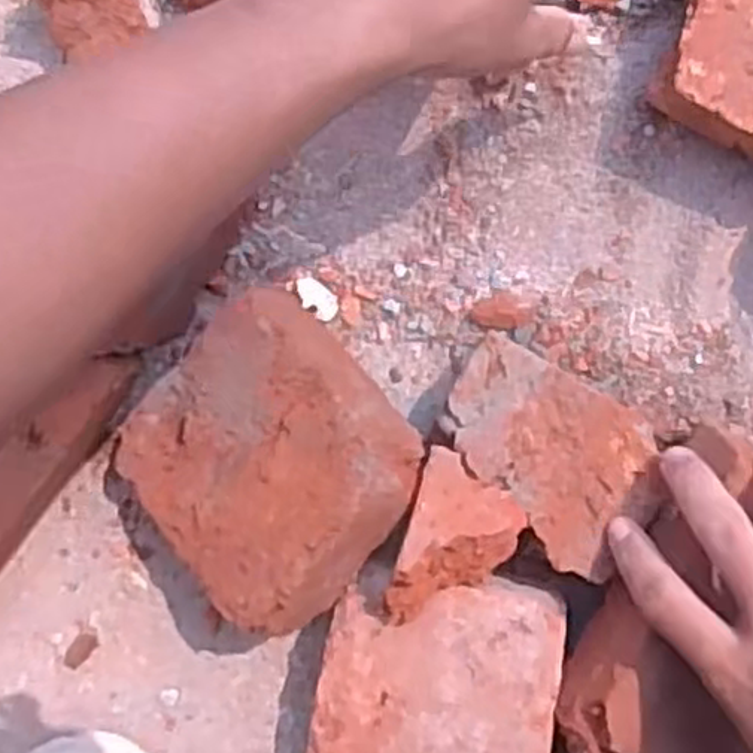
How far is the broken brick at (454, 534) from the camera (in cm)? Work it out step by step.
Edges: (448, 448), (394, 623)
True span ≈ 7.9 cm
Span in pixels = √((448 - 394)² + (623 - 448)²) = 183 px
Focal length ≈ 1010 px
Distance from the camera = focal length × true span / span in pixels = 1010 × 7.9 / 183 = 43.6 cm
